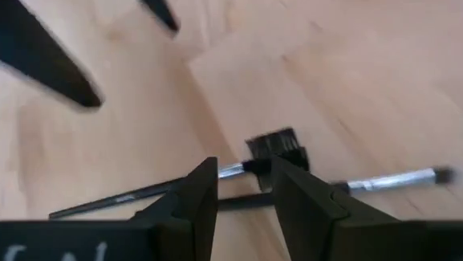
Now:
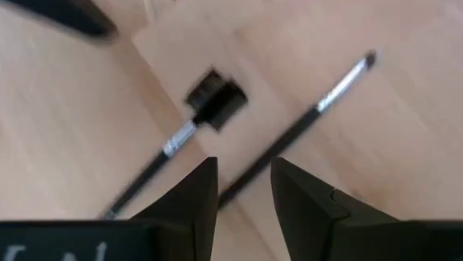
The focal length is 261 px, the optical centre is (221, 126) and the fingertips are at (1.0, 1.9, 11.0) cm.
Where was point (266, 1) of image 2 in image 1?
[314, 30]
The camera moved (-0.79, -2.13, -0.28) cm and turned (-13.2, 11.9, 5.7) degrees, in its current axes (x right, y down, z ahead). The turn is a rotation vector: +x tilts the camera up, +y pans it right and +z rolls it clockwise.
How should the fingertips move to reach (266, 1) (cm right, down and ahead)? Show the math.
Same point in image 1: (314, 30)
Lens distortion: small
Corrected for the turn = (314, 30) rotated by (13.2, -11.9, -5.7) degrees = (250, -46)
Disparity in y = -46 − 1 = -47 px
Pixels from centre = -46 − 126 = -172 px
Depth = (focal length × move down − pixels from centre × move ahead) ÷ disparity = (261 × (-2.13) − (-172) × (-0.28)) ÷ (-47) = (-555.93 − 48.16) ÷ (-47) = -604.09 ÷ (-47) = 12.9 cm
Right of the camera = (x − centre x) × depth ÷ focal length = (266 − 221) × 12.9 ÷ 261 = 2.2 cm
Down from the camera = (y − centre y) × depth ÷ focal length = (1 − 126) × 12.9 ÷ 261 = -6.2 cm
Offset = (right, down, depth) − fingertips = (2.2, -6.2, 12.9) − (1.0, 1.9, 11.0) = (1.2, -8.1, 1.9) cm
Between the fingers? no
